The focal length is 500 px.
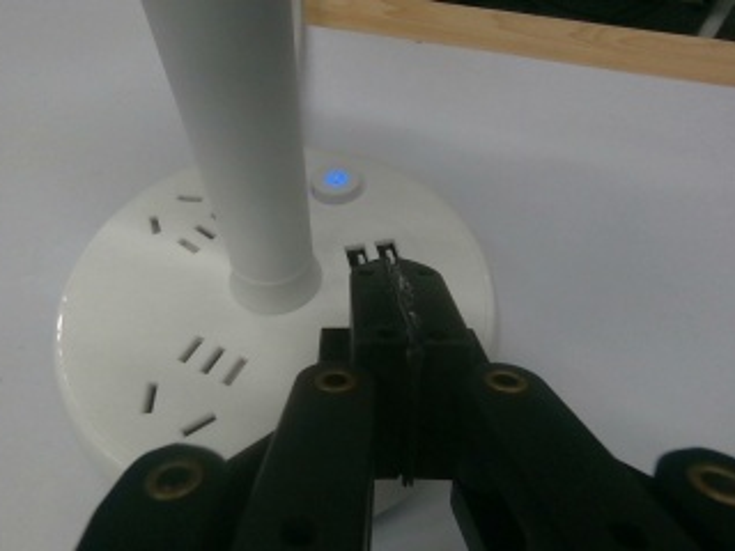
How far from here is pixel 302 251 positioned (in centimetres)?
11.8

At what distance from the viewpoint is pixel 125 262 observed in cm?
13.5

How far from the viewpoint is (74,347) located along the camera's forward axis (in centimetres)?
11.9

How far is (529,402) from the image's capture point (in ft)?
0.225

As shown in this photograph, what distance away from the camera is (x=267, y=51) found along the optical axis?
0.078m

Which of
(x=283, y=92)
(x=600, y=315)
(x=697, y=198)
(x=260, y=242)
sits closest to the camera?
(x=283, y=92)

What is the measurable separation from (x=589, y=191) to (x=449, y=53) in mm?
116

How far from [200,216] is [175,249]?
0.045 feet

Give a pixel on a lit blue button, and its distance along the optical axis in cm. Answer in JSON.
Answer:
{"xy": [336, 180], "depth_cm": 15.4}

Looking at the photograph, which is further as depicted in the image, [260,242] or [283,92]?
[260,242]

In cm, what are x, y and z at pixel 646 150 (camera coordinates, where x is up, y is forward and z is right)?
(5.4, 22.3, 12.1)

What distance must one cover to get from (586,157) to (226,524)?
0.212m

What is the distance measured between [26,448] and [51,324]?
0.041 m

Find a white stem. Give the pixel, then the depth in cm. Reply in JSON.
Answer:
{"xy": [230, 138], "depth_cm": 8.8}

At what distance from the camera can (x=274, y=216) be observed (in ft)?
0.342

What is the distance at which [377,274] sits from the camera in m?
0.102

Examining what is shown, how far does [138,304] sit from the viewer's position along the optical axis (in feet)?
0.415

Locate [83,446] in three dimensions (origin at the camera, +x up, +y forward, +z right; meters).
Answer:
(-0.038, 0.107, -0.063)

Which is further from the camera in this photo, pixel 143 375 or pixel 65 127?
pixel 65 127
